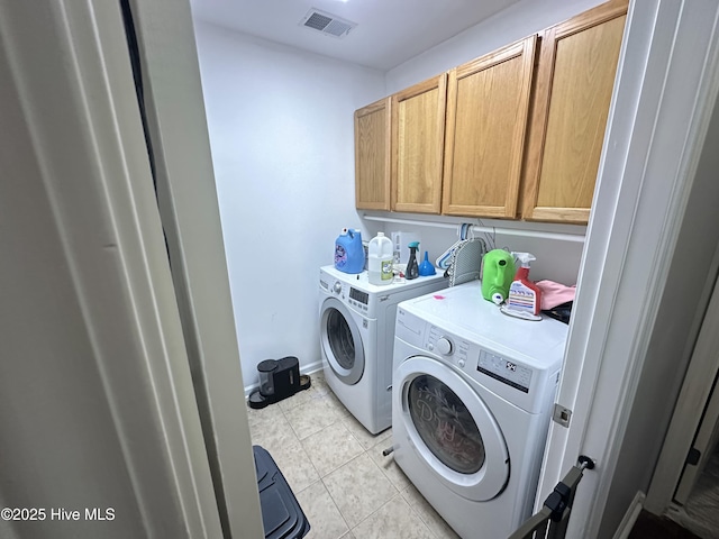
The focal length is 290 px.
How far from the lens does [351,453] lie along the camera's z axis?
1.65m

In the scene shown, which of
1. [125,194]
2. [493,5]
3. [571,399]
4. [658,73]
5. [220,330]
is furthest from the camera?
[493,5]

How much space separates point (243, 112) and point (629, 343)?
2.04 metres

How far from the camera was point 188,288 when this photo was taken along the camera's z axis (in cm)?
29

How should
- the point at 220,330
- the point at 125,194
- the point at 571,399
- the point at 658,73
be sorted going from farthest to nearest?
the point at 571,399 > the point at 658,73 > the point at 220,330 > the point at 125,194

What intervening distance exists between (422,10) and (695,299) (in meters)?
1.71

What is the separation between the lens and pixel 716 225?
3.01ft

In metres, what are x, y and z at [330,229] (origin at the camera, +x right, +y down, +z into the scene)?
(-0.22, -0.31, 2.22)

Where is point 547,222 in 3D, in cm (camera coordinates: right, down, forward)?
(80, -20, 123)

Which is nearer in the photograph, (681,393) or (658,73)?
(658,73)

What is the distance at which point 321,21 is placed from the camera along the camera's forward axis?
5.03ft

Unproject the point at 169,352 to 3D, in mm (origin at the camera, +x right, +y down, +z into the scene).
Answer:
(-172, 75, 261)

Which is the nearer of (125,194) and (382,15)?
(125,194)

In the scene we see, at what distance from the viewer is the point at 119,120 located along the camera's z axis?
21cm

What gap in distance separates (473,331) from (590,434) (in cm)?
41

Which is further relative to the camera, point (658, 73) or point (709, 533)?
point (709, 533)

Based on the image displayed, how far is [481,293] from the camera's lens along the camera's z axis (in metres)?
1.45

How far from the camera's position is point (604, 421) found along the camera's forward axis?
0.69m

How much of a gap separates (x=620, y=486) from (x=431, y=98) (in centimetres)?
180

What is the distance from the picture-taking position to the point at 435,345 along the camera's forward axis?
1.11m

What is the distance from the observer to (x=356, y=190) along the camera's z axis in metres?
2.22

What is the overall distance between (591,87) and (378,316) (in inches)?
48.9

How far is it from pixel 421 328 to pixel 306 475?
1068mm
